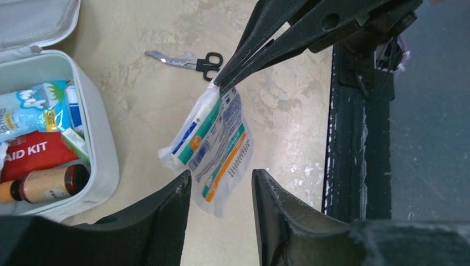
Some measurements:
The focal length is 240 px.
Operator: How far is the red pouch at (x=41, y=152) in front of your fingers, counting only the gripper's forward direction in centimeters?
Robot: 13.3 cm.
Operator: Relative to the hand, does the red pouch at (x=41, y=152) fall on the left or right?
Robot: Left.
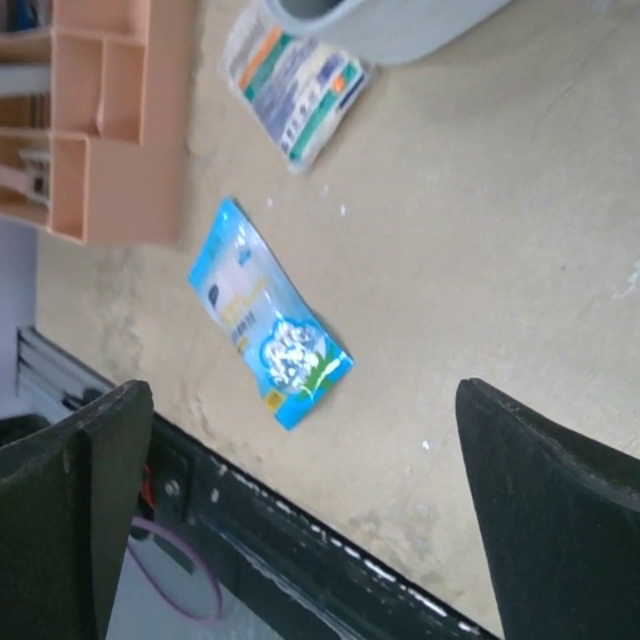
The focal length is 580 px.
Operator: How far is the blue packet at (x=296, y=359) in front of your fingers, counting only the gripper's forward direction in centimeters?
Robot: 16.4 cm.
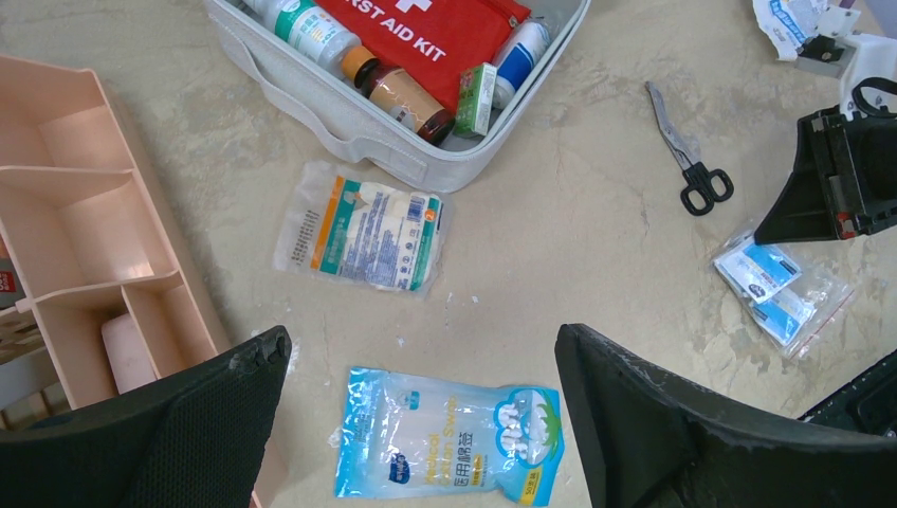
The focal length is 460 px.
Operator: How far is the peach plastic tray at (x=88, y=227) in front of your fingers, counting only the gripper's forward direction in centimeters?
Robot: 14.6 cm.
